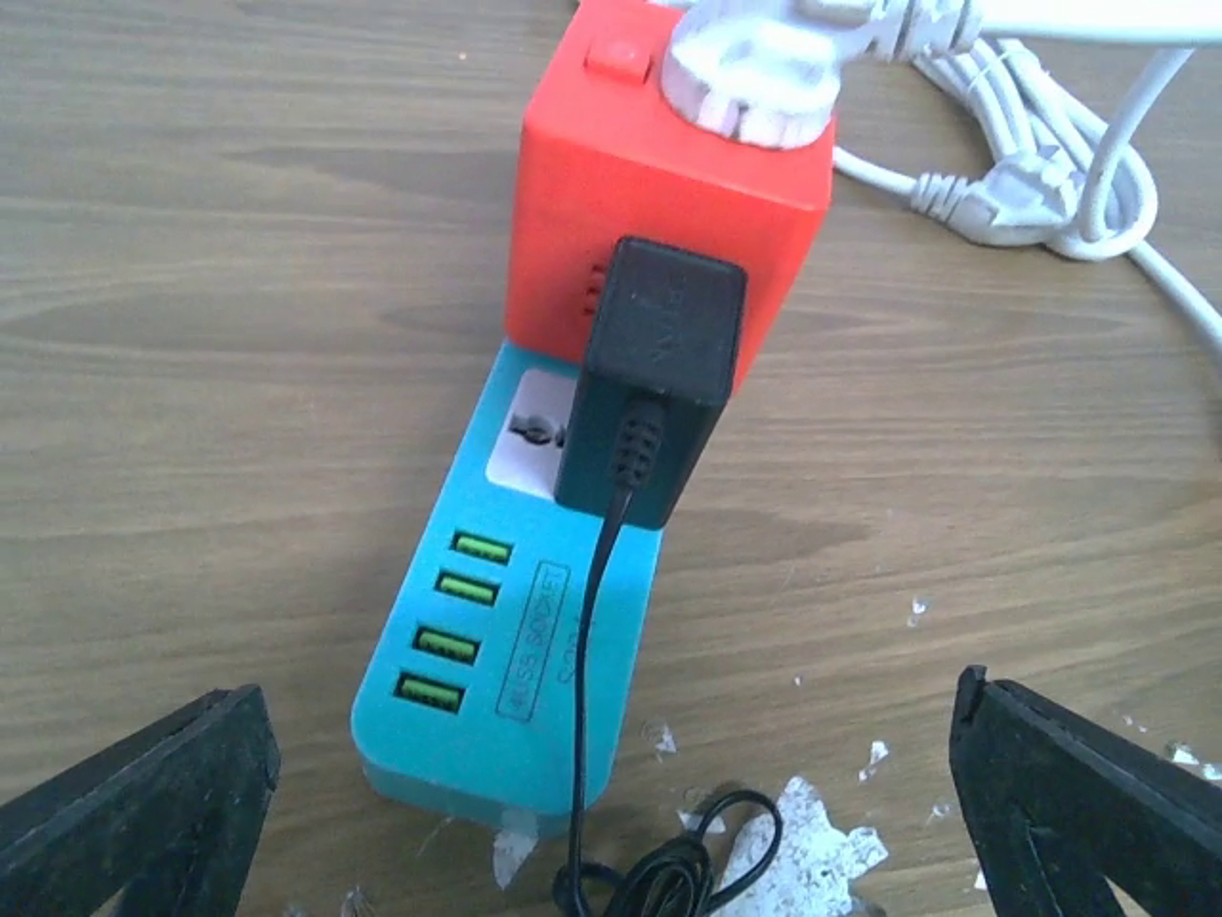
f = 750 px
**Question:** In this photo, which way should my eyes move to go from the teal power strip to the black plug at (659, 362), left or right?
[A] right [B] left
**Answer:** [A]

**Question:** Is it wrong to say the teal power strip isn't to the left of the black plug?
[A] no [B] yes
**Answer:** [B]

